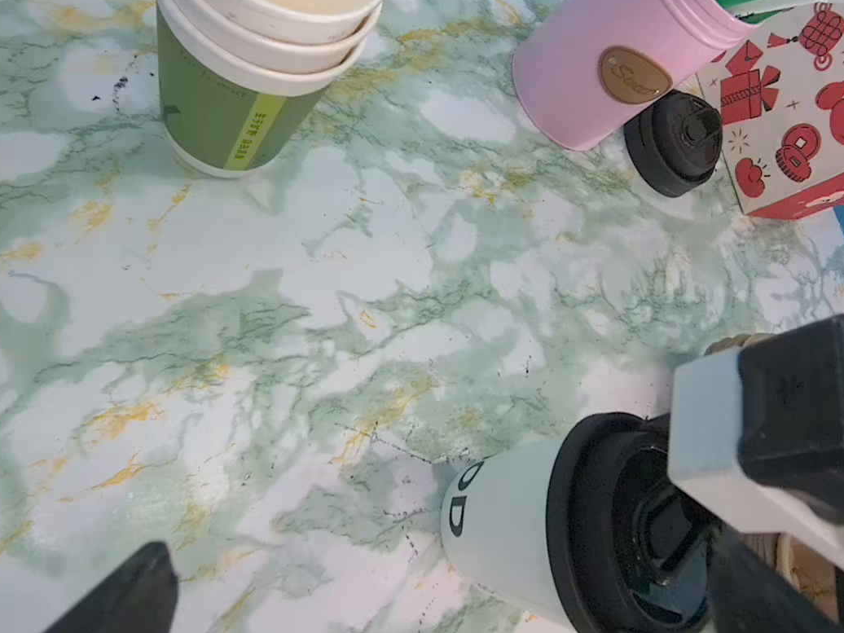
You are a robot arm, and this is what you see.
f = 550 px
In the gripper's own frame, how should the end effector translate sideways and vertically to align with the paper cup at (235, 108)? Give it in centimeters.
The in-plane displacement from the gripper axis to the paper cup at (235, 108) amounts to 8.4 centimeters to the left and 3.7 centimeters up.
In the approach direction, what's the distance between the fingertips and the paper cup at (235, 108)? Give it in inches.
The forward offset of the paper cup at (235, 108) from the gripper's fingertips along the tool axis is 6.9 inches.
